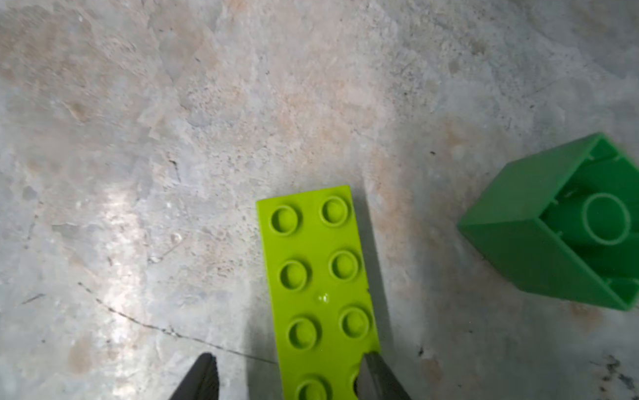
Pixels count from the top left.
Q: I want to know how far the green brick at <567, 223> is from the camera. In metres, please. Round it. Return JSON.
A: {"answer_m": 0.10}
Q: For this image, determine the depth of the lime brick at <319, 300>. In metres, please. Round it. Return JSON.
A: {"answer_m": 0.11}
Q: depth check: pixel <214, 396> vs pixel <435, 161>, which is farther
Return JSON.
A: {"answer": "pixel <435, 161>"}
